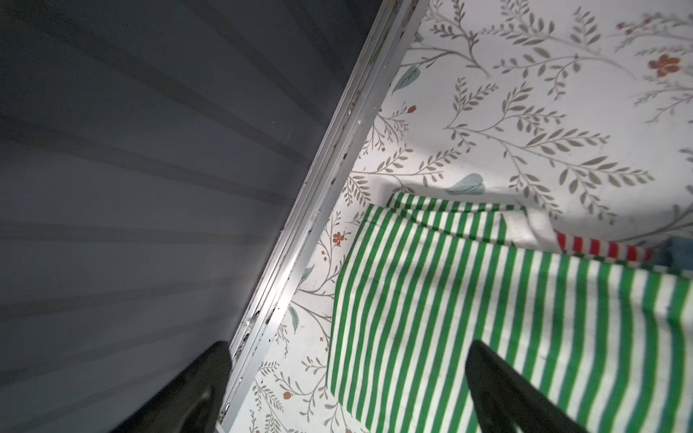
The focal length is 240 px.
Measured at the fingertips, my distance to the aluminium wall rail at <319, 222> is 7.6 inches.
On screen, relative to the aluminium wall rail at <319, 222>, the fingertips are lower.
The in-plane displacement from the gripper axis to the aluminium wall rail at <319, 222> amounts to 1.2 inches left and 1.8 inches down.
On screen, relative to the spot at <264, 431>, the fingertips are higher.
